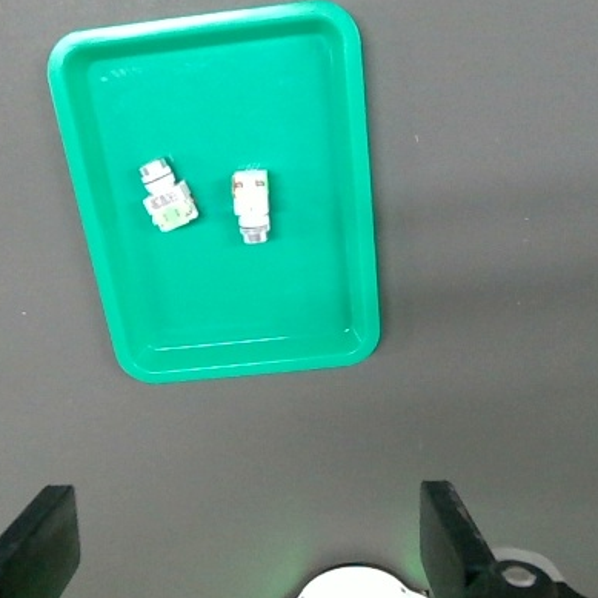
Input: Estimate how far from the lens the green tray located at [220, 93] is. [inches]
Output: The depth is 20.8in.
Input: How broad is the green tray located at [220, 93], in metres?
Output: Probably around 0.264m.
